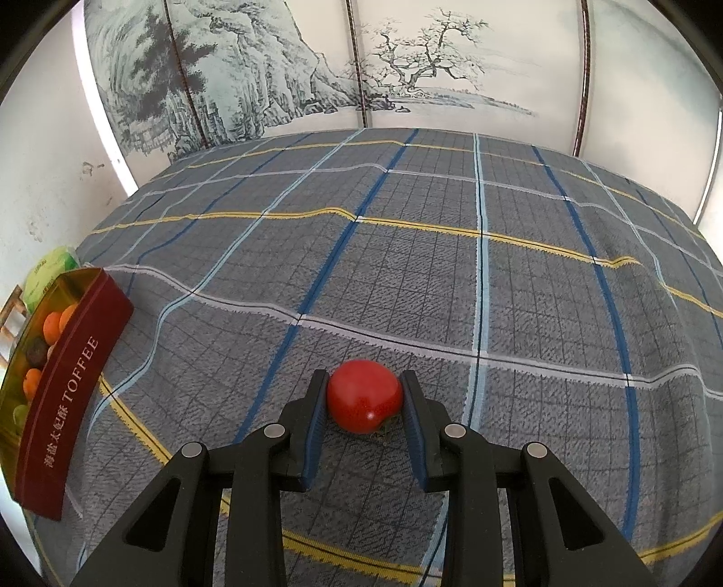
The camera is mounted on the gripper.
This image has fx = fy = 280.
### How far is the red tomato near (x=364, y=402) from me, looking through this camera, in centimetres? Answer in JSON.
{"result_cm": 10.0}

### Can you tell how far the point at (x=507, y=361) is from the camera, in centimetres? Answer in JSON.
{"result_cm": 13.0}

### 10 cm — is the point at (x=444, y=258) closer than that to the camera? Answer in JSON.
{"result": false}

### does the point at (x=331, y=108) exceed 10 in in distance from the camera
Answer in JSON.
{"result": true}

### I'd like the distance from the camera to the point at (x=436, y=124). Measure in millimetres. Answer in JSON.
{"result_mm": 502}

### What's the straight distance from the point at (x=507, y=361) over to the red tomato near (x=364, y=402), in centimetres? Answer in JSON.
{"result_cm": 8.1}

